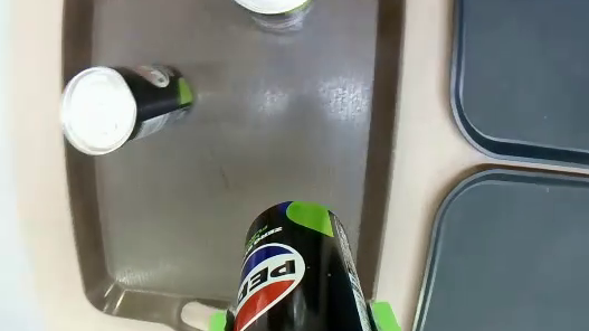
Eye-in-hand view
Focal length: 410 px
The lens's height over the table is 34.0 cm.
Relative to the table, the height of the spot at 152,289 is 0.0 cm.
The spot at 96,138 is 12.0 cm above the table.
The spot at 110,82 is 12.0 cm above the table.
